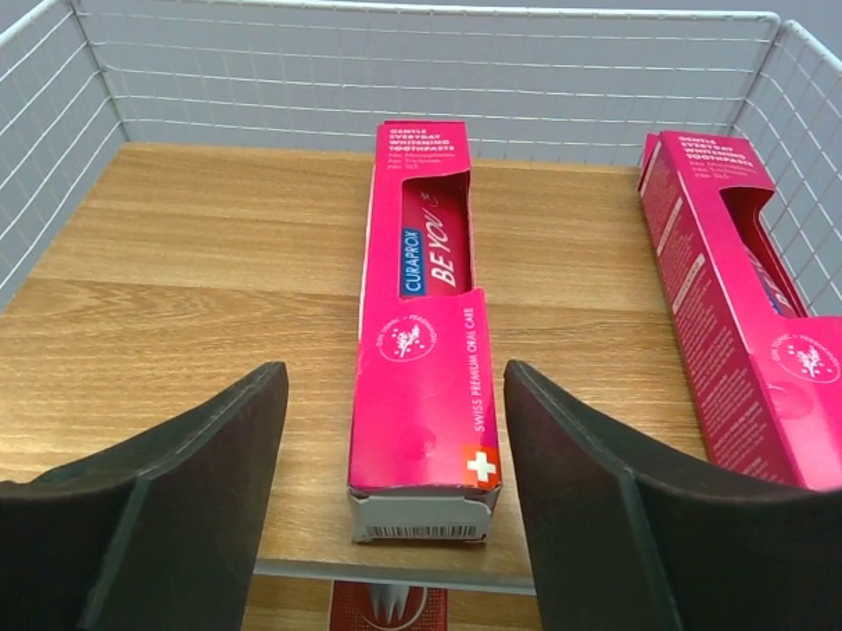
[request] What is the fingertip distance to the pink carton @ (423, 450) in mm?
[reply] 29
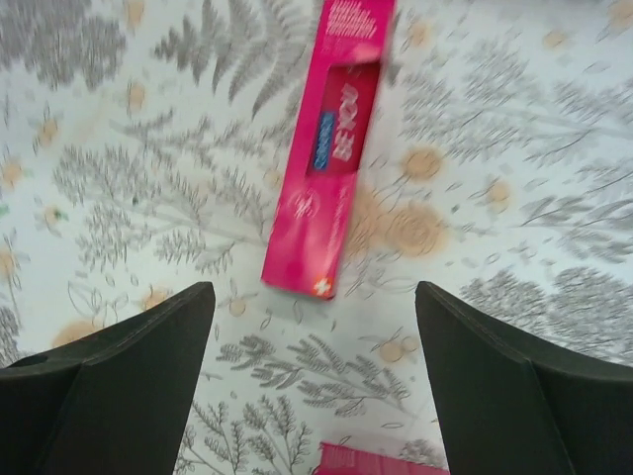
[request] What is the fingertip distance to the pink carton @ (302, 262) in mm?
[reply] 39
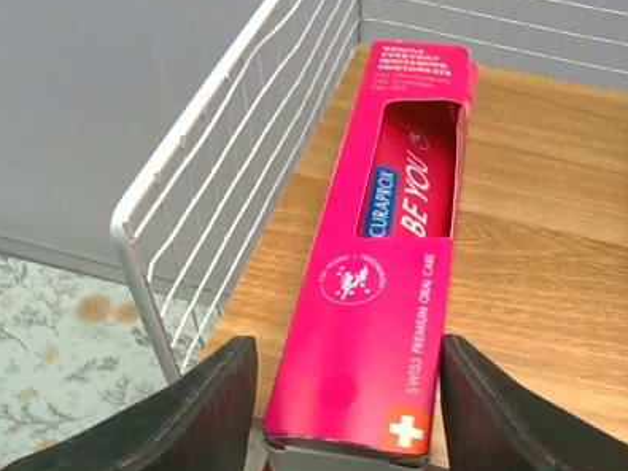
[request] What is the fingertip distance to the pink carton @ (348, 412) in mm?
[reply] 25
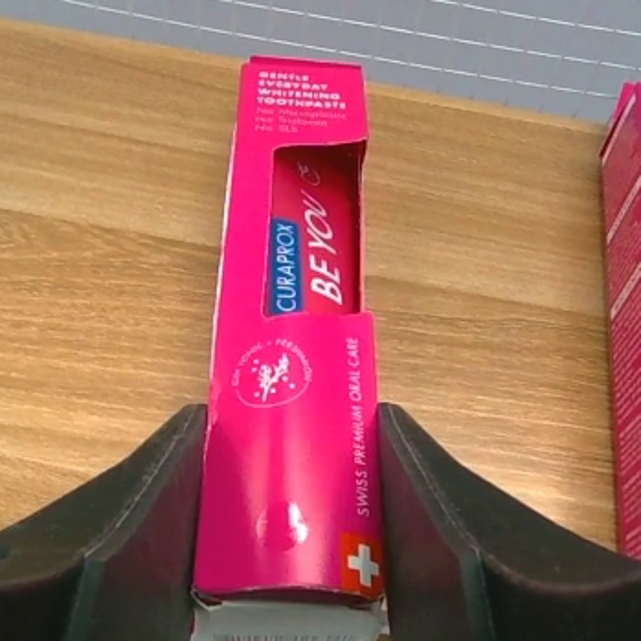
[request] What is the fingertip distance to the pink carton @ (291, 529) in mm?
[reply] 35
